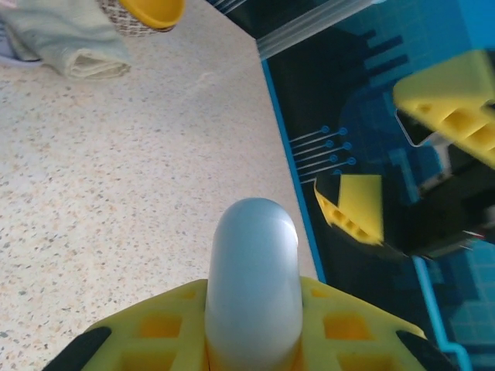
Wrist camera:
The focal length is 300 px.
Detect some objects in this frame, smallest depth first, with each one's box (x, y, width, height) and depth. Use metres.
1. folded grey cloth: [0, 0, 130, 80]; 0.253 m
2. woven basket: [97, 0, 78, 37]; 0.297 m

